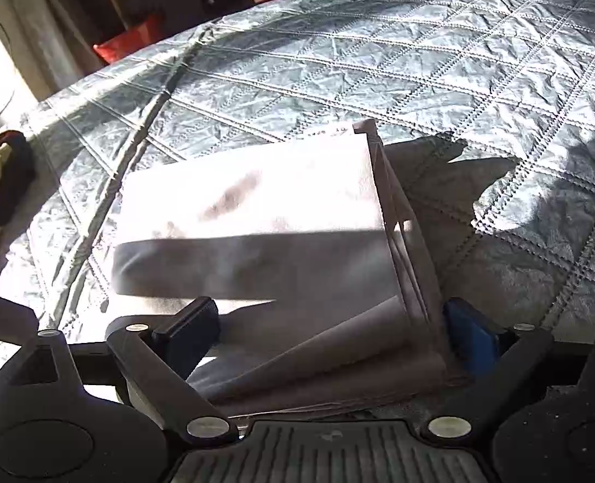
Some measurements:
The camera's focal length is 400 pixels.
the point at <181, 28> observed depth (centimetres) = 111.9
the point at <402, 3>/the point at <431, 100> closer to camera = point at <431, 100>
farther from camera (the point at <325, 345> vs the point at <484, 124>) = point at <484, 124>
